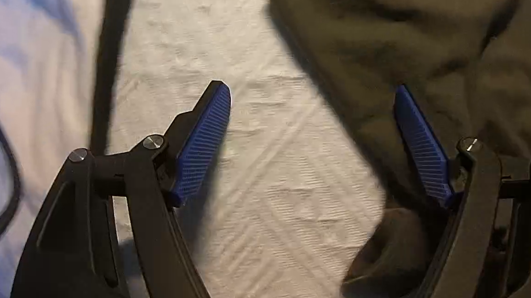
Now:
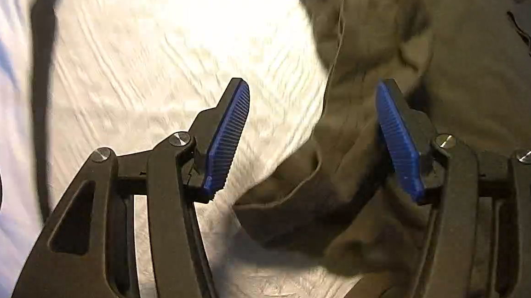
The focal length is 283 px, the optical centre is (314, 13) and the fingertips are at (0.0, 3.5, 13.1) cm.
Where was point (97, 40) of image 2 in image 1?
[182, 4]
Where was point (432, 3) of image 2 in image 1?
out of view
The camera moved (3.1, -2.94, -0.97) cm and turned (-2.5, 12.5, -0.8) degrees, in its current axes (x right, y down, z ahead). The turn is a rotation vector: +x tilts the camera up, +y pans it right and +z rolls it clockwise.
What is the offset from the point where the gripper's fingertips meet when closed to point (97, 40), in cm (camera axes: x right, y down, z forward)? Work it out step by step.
Same point in image 1: (182, 4)
Lens distortion: too large to triangulate
Depth ≈ 13.8 cm
Right of the camera ≈ -13.6 cm
Down from the camera ≈ 1.7 cm
From the fingertips = (right, down, depth) − fingertips = (-13.6, 1.7, 13.8) − (0.0, 3.5, 13.1) = (-13.6, -1.8, 0.7) cm
Between the fingers? no
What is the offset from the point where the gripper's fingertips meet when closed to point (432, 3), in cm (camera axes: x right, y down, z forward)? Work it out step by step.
Same point in image 1: out of view, so can't triangulate
Depth ≈ 24.4 cm
Right of the camera ≈ 10.9 cm
Down from the camera ≈ -0.9 cm
From the fingertips = (right, down, depth) − fingertips = (10.9, -0.9, 24.4) − (0.0, 3.5, 13.1) = (10.9, -4.4, 11.3) cm
Between the fingers? no
